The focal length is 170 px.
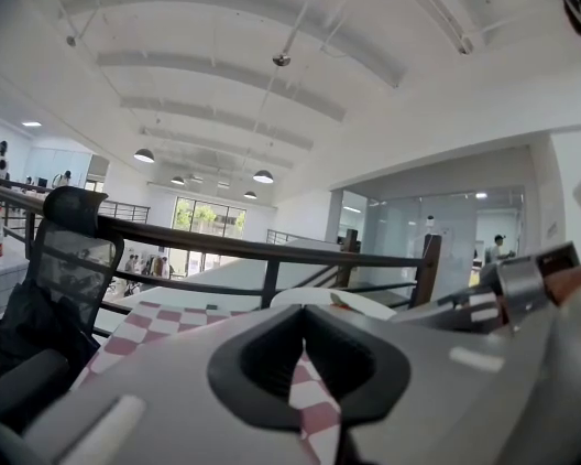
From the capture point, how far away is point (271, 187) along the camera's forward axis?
19.357ft

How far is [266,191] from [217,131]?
2626 mm

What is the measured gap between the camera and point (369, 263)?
0.99 metres

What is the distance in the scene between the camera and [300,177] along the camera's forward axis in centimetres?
492.9

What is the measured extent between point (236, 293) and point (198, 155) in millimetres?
5716

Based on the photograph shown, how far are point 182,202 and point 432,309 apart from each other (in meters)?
6.37

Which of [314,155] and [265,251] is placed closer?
[265,251]

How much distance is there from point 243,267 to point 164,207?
16.350 ft

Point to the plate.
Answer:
(322, 298)

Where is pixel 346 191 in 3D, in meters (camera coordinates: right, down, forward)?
(1.418, -1.051, 4.011)

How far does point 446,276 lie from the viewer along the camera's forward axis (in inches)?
99.95

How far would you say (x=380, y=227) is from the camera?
4301 mm

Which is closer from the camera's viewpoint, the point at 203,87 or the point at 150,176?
the point at 203,87

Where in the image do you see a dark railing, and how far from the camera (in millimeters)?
(273, 259), 760 millimeters

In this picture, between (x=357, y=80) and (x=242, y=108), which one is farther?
(x=242, y=108)

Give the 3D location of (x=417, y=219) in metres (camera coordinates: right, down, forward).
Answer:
(2.991, -0.269, 3.303)

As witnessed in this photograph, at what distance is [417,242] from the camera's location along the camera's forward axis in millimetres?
3254

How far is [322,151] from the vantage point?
377.1 centimetres

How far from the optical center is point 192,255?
5.22 m
